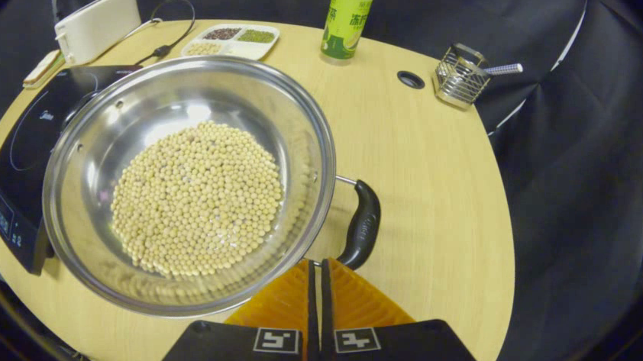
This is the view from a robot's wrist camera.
### Let me know the depth of the surface at [143, 57]. Reply in plain English.
Along the camera's viewing axis, the surface at [143, 57] is 32.9 cm out.

### Let me know the depth of the surface at [213, 126]. Reply in plain English.
Along the camera's viewing axis, the surface at [213, 126] is 24.8 cm out.

### Let me know the depth of the surface at [193, 37]. Reply in plain English.
Along the camera's viewing axis, the surface at [193, 37] is 38.7 cm out.

### Let me know the depth of the surface at [227, 220]. Reply in plain English.
Along the camera's viewing axis, the surface at [227, 220] is 21.3 cm out.

### Let me know the depth of the surface at [498, 295]. Reply in plain English.
Along the camera's viewing axis, the surface at [498, 295] is 21.5 cm out.

### Let me know the depth of the surface at [302, 82]. Reply in plain English.
Along the camera's viewing axis, the surface at [302, 82] is 34.8 cm out.

### Determine whether the surface at [433, 107] is located at a distance greater than 60 cm from the camera. Write 1 for yes and 0 for no.
0

### If you measured straight from the surface at [143, 57] to the surface at [498, 295] with a ruler, what would you get? Reply in plain English.
distance from the surface at [143, 57] to the surface at [498, 295] is roughly 72.7 cm

